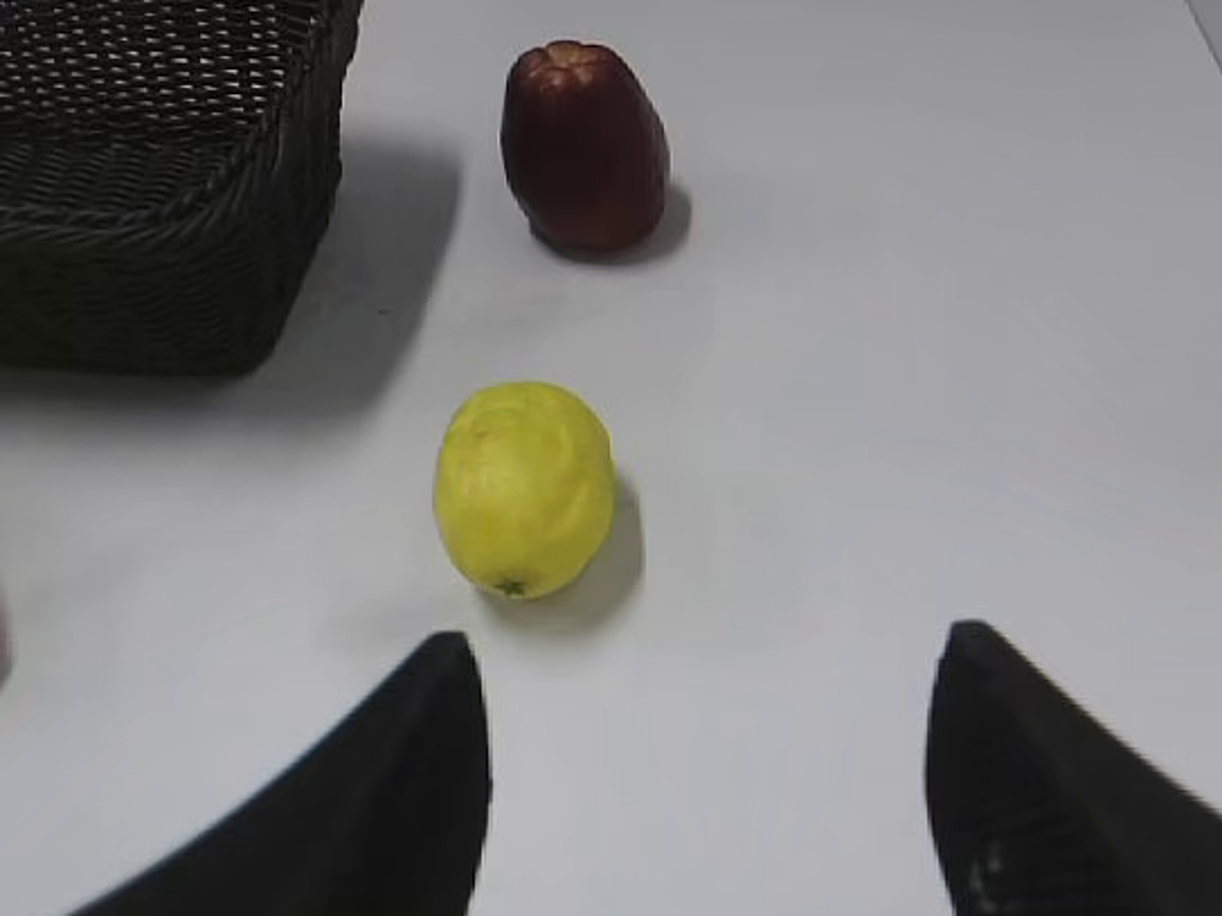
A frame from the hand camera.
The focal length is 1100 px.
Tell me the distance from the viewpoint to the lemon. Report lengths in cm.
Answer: about 33.1 cm
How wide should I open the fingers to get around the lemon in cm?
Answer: about 5.4 cm
